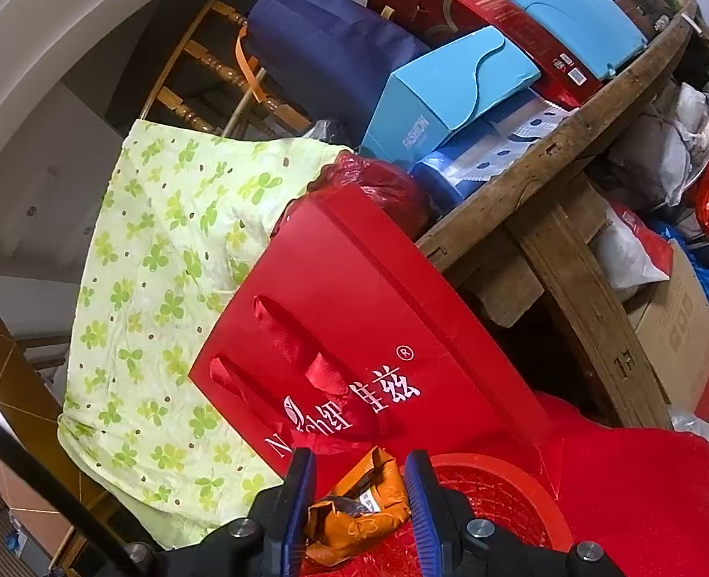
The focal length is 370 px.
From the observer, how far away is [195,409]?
3.519 ft

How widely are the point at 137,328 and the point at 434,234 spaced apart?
1.118 meters

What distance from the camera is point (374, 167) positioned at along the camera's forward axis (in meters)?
0.419

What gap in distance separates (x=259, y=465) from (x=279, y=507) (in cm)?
101.8

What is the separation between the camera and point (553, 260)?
40.9 centimetres

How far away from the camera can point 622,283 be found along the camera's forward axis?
47.7 centimetres

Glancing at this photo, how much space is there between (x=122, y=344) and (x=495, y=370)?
1249mm

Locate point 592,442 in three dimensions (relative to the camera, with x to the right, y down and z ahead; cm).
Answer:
(23.7, 13.9, 28.4)

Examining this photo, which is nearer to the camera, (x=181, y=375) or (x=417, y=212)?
(x=417, y=212)

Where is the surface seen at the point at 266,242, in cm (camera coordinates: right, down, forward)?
(-16.5, -9.0, 68.6)

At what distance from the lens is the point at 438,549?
0.064m

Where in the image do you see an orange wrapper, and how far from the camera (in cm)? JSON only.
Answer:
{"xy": [351, 522], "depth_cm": 9.2}

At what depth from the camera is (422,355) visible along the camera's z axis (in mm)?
264

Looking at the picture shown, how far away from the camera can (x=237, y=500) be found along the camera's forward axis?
2.918ft

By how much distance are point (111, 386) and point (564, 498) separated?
135.8cm

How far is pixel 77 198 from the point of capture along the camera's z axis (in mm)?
2399

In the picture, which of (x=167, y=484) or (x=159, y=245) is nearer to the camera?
(x=167, y=484)

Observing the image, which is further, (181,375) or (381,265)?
(181,375)
